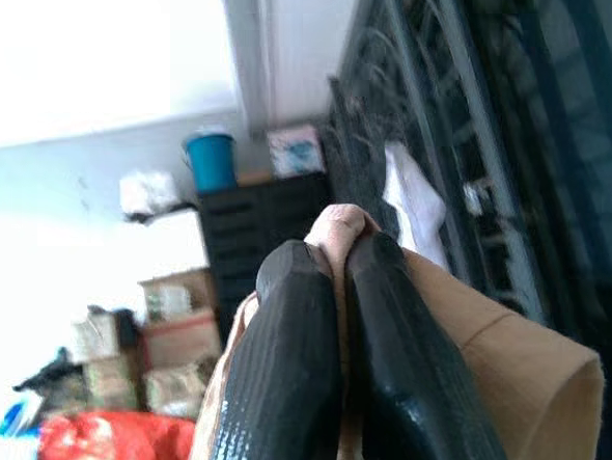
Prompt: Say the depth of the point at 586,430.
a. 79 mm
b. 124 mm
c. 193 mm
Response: a

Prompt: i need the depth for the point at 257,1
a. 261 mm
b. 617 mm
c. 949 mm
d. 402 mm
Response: c

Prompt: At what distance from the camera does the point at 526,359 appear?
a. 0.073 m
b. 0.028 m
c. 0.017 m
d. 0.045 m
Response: a

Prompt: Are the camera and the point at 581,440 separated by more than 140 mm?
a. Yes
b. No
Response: b

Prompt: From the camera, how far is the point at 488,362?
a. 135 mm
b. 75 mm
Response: b

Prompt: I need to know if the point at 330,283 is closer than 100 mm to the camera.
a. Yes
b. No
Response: a

